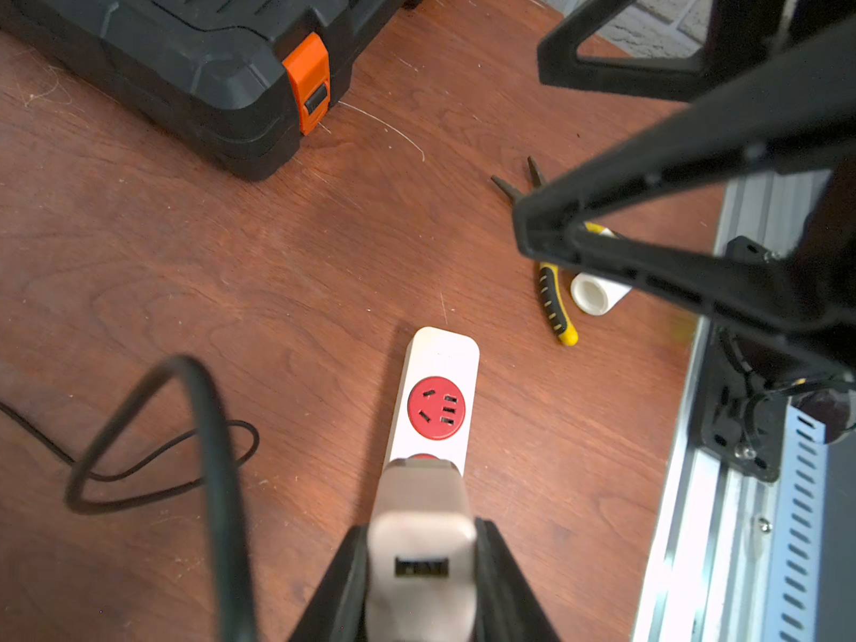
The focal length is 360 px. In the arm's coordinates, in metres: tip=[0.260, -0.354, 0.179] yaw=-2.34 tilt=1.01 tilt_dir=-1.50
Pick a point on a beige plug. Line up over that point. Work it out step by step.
Beige plug: pixel (421, 560)
Spot straight below the gripper: (424, 532)
Error right in the picture ≈ -0.009 m
Error up in the picture ≈ -0.002 m
Picture right, in the arm's axes = (cos(yaw), sin(yaw)) = (cos(-2.34), sin(-2.34)) = (-0.696, -0.718)
Picture up, in the arm's axes = (-sin(yaw), cos(yaw)) = (0.718, -0.696)
Move = error right * picture right + error up * picture up = -0.009 * (-0.696, -0.718) + (-0.002) * (0.718, -0.696) = (0.005, 0.008) m
New position = tip + move = (0.260, -0.354) + (0.005, 0.008) = (0.265, -0.346) m
Length of the move = sqrt(0.005^2 + 0.008^2) = 0.009 m
Already lined up (within 0.02 m)? 0.009 < 0.02, so yes
